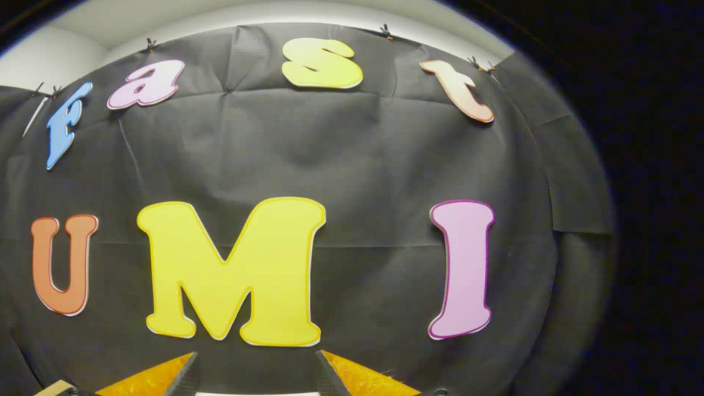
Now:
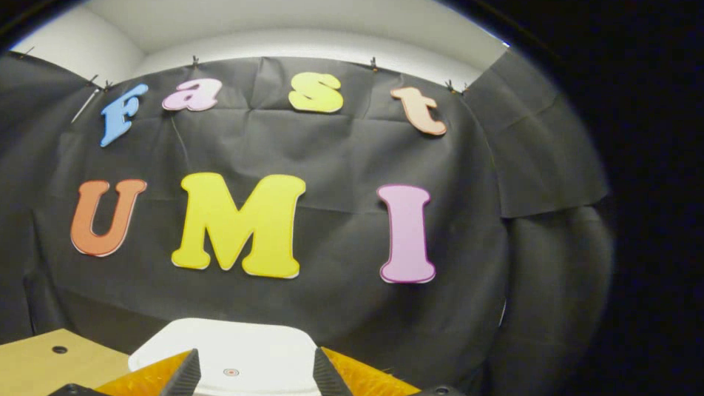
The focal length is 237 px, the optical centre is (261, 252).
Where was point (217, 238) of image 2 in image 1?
[200, 300]
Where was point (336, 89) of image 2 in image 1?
[349, 57]
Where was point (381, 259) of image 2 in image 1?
[432, 312]
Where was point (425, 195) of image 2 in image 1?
[489, 214]
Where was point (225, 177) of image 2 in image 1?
[198, 207]
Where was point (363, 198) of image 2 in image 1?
[409, 223]
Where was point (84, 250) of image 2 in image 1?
[52, 307]
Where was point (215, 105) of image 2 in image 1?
[175, 93]
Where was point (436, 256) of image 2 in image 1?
[492, 293]
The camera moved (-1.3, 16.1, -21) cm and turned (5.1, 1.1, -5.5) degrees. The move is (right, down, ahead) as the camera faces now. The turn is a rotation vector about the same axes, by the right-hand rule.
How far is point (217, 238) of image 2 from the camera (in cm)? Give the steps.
In image 1: (200, 300)
Lens distortion: too large to triangulate
Estimated depth ≈ 60.5 cm
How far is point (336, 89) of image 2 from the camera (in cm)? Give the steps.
In image 1: (349, 57)
Lens distortion: too large to triangulate
Estimated depth ≈ 60.4 cm
